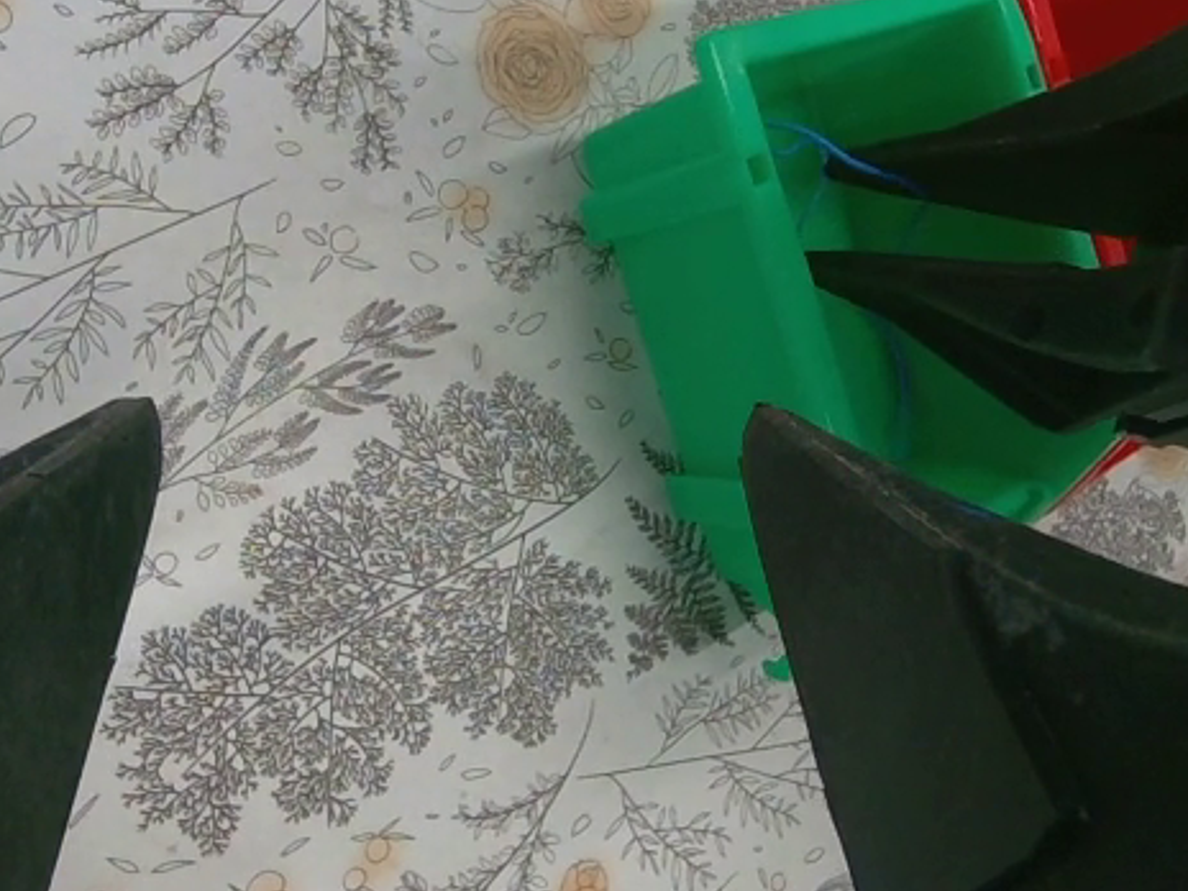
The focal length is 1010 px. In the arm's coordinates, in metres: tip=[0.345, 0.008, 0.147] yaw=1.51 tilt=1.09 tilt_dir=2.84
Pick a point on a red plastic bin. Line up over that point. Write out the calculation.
Red plastic bin: at (1099, 1)
Spot straight below the gripper: (254, 442)
Gap right in the image ≈ 0.272 m
Gap up in the image ≈ 0.153 m
Image right, in the arm's axes = (cos(yaw), sin(yaw)) = (cos(1.51), sin(1.51)) = (0.061, 0.998)
Image up, in the arm's axes = (-sin(yaw), cos(yaw)) = (-0.998, 0.061)
Move = gap right × image right + gap up × image up = 0.272 × (0.061, 0.998) + 0.153 × (-0.998, 0.061) = (-0.136, 0.281) m
Goal = tip + move = (0.345, 0.008) + (-0.136, 0.281) = (0.209, 0.289) m
Length of the move = √((-0.136)² + 0.281²) = 0.312 m
Lined up to begin with (within 0.02 m)? 0.312 ≥ 0.02, so no
